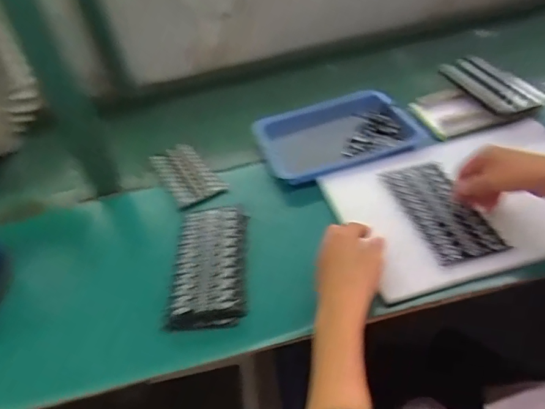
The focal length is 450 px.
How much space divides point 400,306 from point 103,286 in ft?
1.29

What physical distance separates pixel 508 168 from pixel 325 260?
0.703 ft

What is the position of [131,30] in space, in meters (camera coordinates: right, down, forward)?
(-0.306, -0.377, 0.978)

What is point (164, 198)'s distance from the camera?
0.65 m

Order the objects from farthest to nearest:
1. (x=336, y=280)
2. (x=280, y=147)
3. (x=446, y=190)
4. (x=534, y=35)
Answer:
1. (x=534, y=35)
2. (x=280, y=147)
3. (x=446, y=190)
4. (x=336, y=280)

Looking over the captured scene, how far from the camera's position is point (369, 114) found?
712 mm

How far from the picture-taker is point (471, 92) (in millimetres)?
688

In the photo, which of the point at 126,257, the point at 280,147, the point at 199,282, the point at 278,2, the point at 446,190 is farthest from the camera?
the point at 278,2

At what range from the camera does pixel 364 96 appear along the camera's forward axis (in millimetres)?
742

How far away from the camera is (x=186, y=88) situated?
986 millimetres

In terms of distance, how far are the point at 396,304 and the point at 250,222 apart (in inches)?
8.21

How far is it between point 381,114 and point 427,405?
416 millimetres

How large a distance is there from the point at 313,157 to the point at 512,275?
310 millimetres

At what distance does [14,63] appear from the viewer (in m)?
0.59

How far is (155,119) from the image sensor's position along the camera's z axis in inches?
39.66

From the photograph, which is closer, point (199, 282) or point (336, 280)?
point (336, 280)

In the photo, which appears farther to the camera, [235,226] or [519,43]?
[519,43]

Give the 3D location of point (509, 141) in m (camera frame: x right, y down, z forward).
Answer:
(0.326, -0.086, 0.620)

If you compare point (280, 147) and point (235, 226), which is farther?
point (280, 147)

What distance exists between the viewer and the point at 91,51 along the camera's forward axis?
0.92 meters

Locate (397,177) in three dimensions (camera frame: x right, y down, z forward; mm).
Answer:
(160, -35, 577)

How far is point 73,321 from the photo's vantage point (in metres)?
0.61

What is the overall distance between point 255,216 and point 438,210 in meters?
0.22
